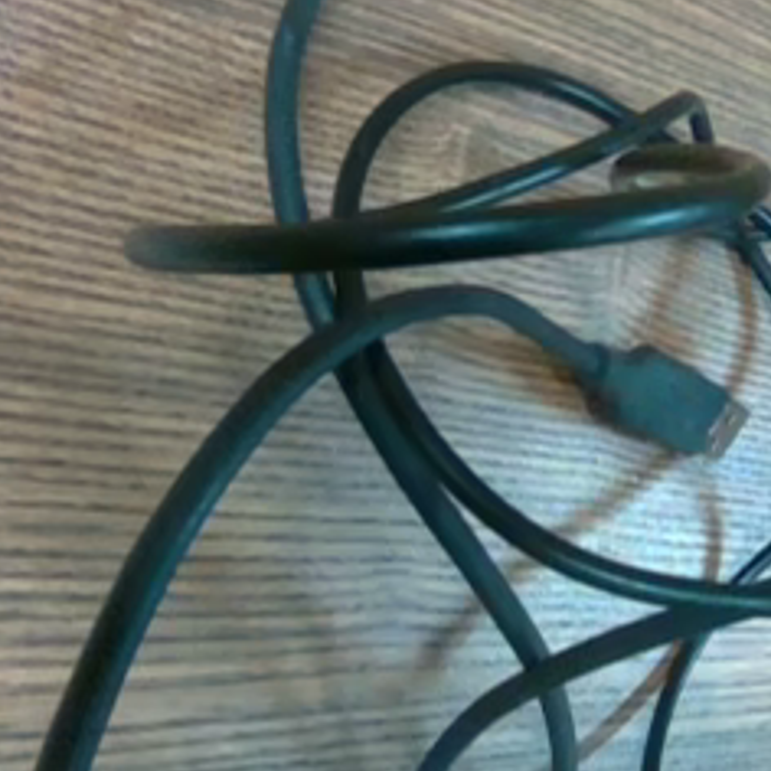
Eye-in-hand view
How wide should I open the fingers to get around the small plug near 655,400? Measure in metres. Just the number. 0.015
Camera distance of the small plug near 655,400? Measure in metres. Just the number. 0.191
